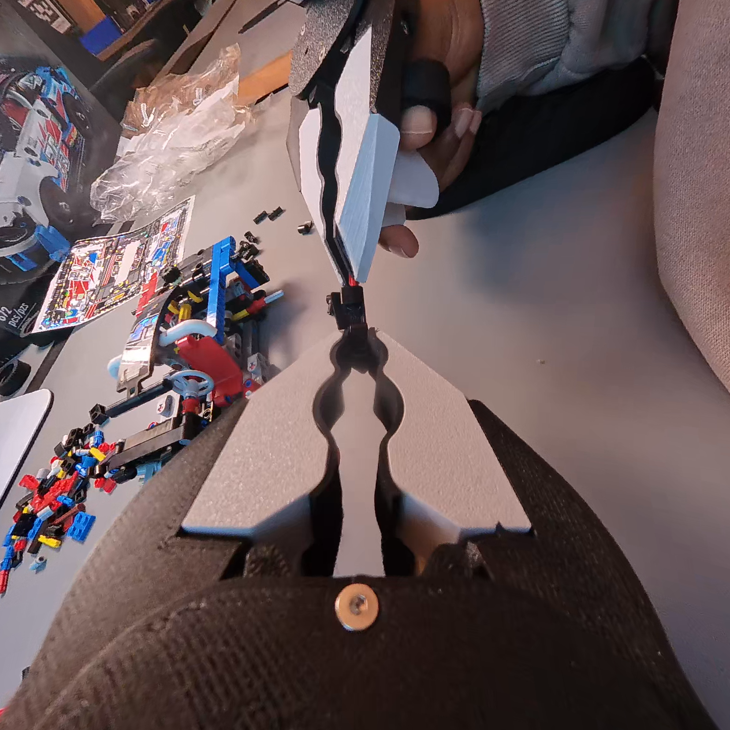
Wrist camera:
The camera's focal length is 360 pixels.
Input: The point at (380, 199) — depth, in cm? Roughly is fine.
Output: 15 centimeters
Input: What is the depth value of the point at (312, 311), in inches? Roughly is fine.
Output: 10 inches
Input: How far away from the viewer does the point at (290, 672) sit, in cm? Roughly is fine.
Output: 4 centimeters
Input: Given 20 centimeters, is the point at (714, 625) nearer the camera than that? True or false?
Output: true
